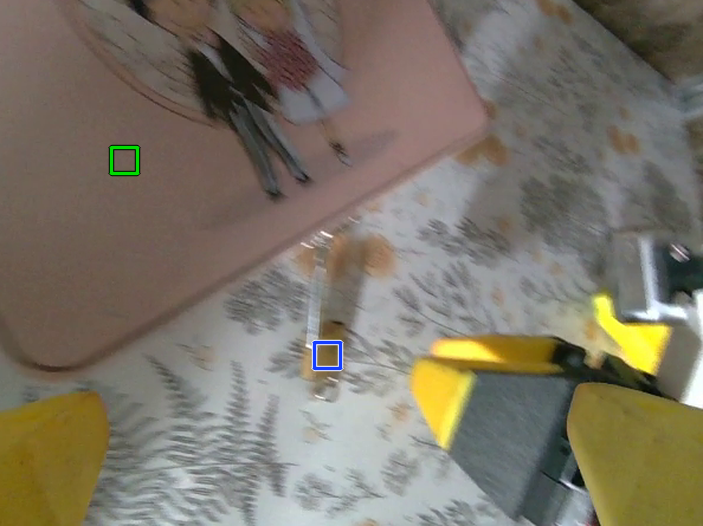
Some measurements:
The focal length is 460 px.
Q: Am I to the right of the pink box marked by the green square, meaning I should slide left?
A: yep
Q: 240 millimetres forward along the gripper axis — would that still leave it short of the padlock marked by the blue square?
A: nope
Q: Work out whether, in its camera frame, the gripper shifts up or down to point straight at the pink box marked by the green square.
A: up
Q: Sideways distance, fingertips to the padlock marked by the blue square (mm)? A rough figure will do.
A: left by 3
